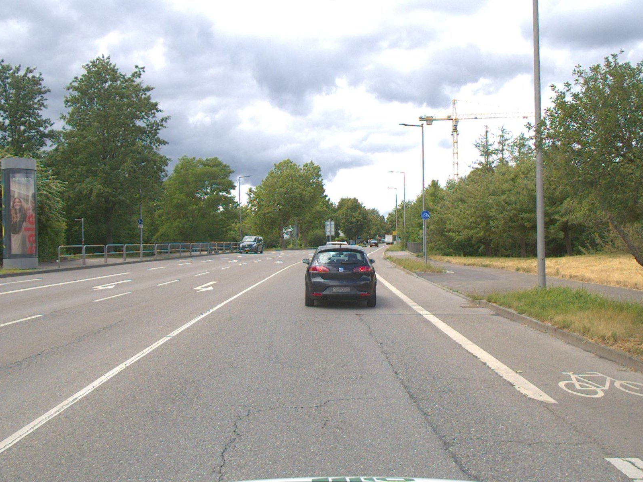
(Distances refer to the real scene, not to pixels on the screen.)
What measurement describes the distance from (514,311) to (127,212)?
39836mm

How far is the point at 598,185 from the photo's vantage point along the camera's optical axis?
824cm

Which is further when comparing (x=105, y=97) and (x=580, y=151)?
(x=105, y=97)

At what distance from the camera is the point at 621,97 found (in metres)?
8.09

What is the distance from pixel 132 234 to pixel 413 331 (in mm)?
51910

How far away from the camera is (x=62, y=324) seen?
1220 centimetres

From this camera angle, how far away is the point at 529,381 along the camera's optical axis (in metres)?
7.20

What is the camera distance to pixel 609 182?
8222mm

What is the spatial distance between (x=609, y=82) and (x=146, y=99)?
46636mm

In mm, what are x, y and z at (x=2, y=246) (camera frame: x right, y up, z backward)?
(-16587, -292, -33967)

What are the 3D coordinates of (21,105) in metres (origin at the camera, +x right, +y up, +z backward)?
(-24.18, 10.41, -52.47)

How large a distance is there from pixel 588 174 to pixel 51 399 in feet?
21.6

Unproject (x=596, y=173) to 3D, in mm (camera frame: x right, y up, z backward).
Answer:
(3622, 853, -8502)

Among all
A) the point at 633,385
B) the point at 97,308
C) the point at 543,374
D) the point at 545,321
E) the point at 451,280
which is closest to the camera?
the point at 633,385

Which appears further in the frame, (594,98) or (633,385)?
(594,98)

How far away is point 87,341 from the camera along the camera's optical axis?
10068 millimetres

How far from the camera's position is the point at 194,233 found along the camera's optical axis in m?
77.6

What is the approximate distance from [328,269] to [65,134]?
43.6 m

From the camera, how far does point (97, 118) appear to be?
165 feet

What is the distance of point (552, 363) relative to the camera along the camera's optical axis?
8.37 m

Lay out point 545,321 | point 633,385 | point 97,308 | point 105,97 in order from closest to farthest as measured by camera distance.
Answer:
point 633,385
point 545,321
point 97,308
point 105,97

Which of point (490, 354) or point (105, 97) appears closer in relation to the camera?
point (490, 354)

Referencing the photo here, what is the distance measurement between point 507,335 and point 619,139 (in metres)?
4.31
